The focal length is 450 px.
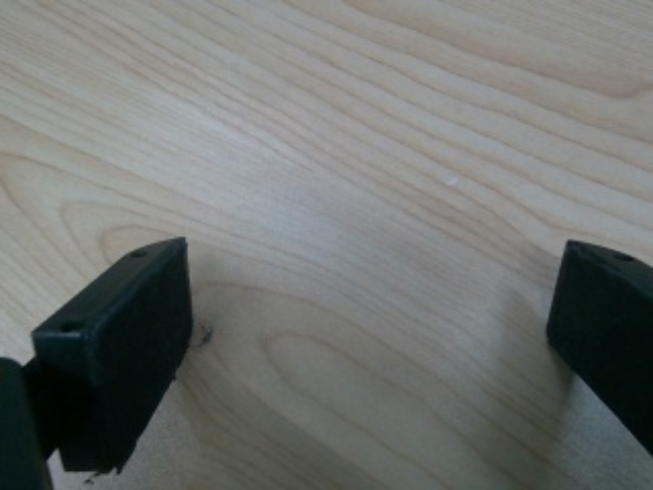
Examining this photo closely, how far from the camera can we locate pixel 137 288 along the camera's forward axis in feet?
0.228

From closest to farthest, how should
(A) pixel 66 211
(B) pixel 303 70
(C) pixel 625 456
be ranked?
(C) pixel 625 456
(A) pixel 66 211
(B) pixel 303 70

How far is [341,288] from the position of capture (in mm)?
105

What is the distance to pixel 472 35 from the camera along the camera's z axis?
0.147m

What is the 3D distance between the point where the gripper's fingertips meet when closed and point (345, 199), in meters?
0.019

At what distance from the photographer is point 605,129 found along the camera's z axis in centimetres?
12.8

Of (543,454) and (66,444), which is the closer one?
(66,444)

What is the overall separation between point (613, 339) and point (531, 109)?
0.271 feet

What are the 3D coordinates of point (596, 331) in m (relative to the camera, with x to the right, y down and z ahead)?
(0.046, 0.015, 0.076)

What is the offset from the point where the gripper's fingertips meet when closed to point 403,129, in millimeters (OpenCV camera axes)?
(13, -40, 15)

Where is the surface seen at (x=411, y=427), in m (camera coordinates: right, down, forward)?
(0.017, 0.038, 0.091)

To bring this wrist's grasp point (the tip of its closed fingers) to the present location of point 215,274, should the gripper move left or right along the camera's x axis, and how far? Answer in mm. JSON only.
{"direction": "left", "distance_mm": 36}

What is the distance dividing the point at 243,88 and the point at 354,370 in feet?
0.297

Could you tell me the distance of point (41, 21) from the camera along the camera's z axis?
0.497 ft

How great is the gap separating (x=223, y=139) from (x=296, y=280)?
0.161 ft

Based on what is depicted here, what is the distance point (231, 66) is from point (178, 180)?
4.5cm

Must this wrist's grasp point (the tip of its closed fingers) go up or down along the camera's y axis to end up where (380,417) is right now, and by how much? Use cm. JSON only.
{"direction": "down", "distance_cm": 2.9}

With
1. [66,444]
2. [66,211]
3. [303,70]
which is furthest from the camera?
[303,70]

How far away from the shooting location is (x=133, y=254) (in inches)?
3.22

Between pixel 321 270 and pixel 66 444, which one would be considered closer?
pixel 66 444

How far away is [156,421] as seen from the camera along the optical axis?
9.2cm

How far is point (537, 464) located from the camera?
88 millimetres

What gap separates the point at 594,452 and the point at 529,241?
0.048 metres

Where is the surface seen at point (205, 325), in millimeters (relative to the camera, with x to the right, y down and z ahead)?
(-28, 18, 102)

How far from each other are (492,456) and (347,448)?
29 mm

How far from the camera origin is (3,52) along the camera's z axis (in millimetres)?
145
